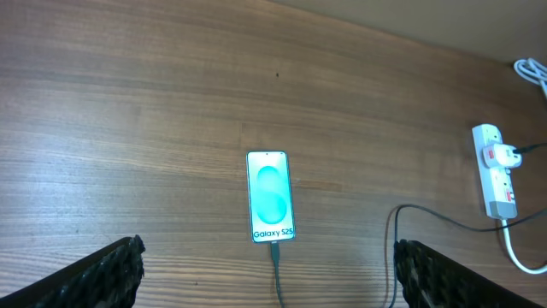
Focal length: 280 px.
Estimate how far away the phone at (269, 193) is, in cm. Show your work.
Real span ≈ 14.4 cm
Edges: (266, 152), (274, 240)
Span in the image = √((274 − 266)² + (240 − 152)²) = 88 px
Distance = focal length × real span ÷ span in the image = 280 × 14.4 ÷ 88 = 45.8 cm
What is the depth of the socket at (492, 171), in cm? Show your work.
Real span ≈ 6.0 cm
Edges: (480, 174), (508, 169)
Span in the image = √((508 − 480)² + (174 − 169)²) = 28 px
Distance = focal length × real span ÷ span in the image = 280 × 6.0 ÷ 28 = 60.0 cm
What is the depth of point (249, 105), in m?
0.49
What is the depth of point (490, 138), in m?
0.60
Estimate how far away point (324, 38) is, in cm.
58.4
